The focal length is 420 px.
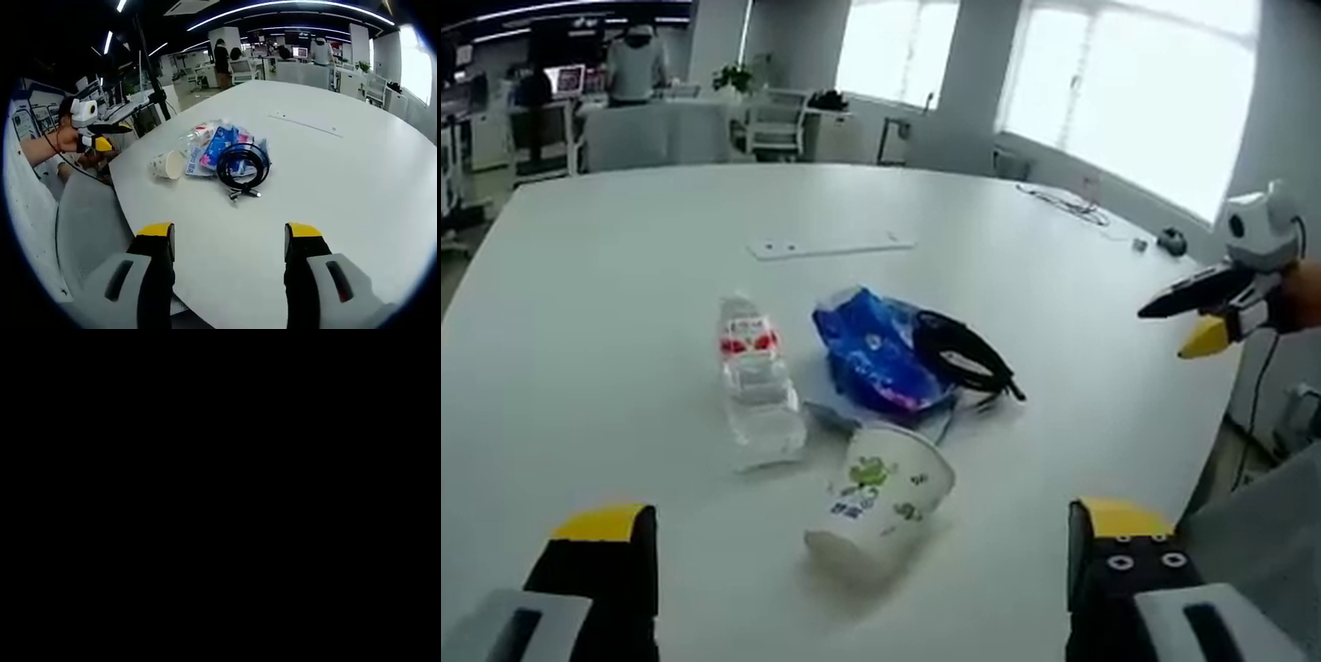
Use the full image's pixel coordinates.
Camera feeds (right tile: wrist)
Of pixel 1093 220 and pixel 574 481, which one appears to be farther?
pixel 1093 220

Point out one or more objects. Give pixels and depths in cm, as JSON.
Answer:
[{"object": "bottle", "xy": [754, 378], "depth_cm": 28.5}, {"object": "bench", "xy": [595, 291], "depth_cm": 40.8}]

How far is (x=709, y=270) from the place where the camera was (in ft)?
1.655

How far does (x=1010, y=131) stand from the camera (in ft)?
8.890

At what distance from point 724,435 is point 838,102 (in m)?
3.695

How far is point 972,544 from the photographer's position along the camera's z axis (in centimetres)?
25.9

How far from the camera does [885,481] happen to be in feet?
0.735

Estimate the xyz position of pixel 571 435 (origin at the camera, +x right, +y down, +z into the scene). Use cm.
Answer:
(-23.7, 8.2, 24.8)

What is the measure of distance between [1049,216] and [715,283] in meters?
1.151

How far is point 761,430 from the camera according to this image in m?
0.274

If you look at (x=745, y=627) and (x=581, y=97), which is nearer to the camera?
(x=745, y=627)

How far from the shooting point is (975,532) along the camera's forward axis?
0.880 feet

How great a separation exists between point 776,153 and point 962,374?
3302 mm

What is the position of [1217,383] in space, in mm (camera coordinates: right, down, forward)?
(591, 91, 547)

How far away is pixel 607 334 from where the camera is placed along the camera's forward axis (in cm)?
35.2

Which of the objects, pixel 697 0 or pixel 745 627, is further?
pixel 697 0

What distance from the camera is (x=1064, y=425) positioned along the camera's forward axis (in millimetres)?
387

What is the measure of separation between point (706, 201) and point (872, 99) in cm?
365.9
